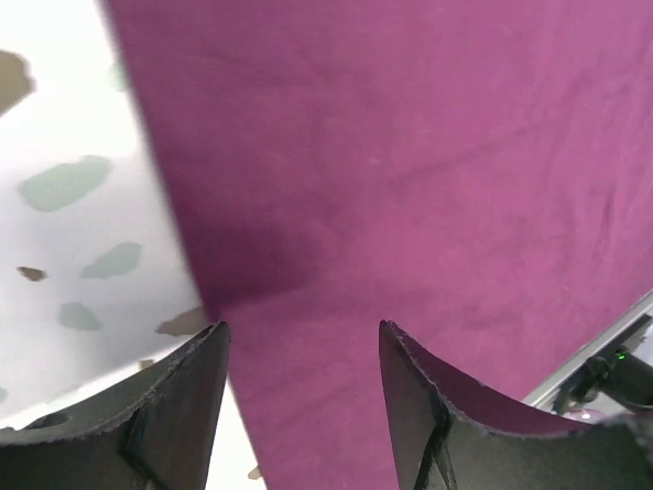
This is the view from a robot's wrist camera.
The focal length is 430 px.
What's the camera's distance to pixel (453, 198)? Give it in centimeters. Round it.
Pixel (453, 198) sits about 19 cm away.
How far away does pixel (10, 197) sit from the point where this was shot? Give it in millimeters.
The camera is 99 mm from pixel (10, 197).
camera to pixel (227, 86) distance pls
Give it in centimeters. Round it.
Around 11 cm.
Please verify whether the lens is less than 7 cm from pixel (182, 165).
nope
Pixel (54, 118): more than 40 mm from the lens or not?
yep
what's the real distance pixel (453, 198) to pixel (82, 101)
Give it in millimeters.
Roughly 149 mm in a straight line.
